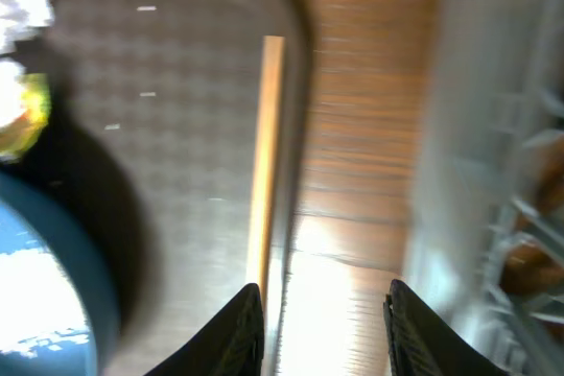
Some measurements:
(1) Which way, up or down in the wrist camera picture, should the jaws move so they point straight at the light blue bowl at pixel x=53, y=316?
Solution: down
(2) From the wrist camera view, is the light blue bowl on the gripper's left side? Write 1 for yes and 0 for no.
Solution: 1
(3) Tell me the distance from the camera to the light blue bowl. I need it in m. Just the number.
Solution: 0.247
